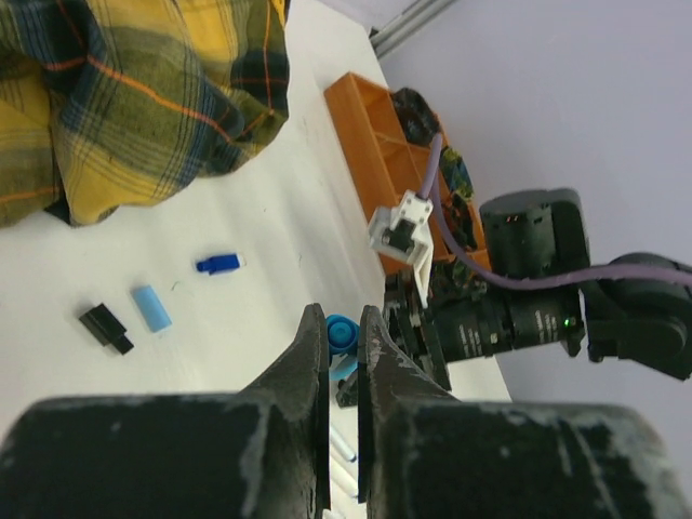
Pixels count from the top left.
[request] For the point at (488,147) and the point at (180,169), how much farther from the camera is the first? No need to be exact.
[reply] 495 mm
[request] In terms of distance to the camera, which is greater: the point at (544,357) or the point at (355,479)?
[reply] the point at (544,357)
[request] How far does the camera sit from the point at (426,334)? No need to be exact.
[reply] 311 mm
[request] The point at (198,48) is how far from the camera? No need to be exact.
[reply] 296 mm
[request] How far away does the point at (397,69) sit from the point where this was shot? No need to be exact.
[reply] 790 mm
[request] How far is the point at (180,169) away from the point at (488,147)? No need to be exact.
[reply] 606 mm
